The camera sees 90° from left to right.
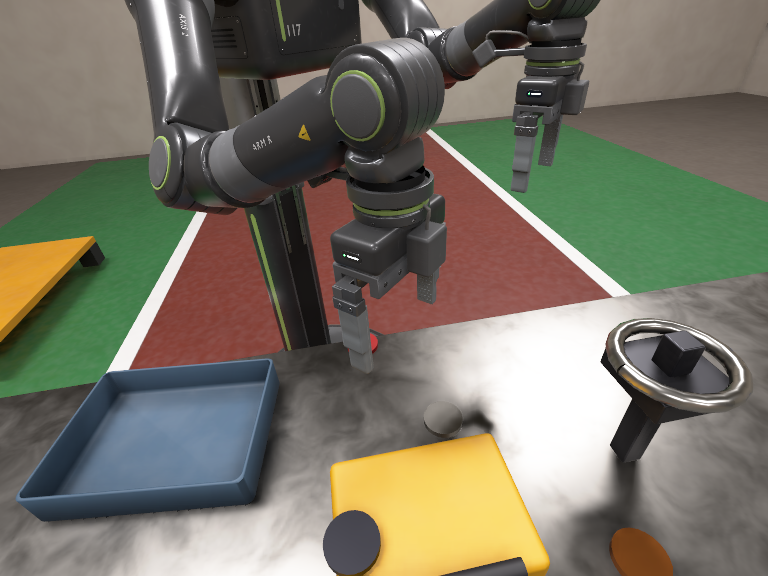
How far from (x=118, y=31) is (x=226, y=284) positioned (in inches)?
158.51

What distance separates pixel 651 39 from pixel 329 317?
6.365 meters

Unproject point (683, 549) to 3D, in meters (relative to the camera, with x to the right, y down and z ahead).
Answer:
(0.289, 0.252, 0.368)

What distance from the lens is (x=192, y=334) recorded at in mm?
1975

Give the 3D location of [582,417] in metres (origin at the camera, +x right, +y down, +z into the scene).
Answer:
(0.256, 0.167, 0.492)

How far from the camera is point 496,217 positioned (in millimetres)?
2874

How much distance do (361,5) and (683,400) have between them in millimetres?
5500

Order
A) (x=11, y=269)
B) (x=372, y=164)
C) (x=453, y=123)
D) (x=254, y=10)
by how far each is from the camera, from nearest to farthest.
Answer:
(x=372, y=164)
(x=254, y=10)
(x=11, y=269)
(x=453, y=123)

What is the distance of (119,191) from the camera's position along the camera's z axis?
3876mm

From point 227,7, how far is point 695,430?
917 millimetres

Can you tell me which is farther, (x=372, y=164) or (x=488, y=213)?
(x=488, y=213)

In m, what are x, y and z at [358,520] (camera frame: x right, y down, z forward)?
(-0.023, 0.209, 0.343)

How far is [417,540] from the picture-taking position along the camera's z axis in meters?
0.334

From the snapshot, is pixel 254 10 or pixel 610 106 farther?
pixel 610 106

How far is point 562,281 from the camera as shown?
2160 millimetres

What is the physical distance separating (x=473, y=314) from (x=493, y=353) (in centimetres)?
141.0

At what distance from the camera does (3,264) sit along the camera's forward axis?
7.470ft

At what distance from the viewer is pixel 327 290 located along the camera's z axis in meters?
2.226

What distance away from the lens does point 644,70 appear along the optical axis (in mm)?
5567

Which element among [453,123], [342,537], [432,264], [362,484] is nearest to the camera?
[432,264]

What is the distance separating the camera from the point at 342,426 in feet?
1.647

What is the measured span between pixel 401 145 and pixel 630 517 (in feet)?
1.420

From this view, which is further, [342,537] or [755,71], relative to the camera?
[755,71]
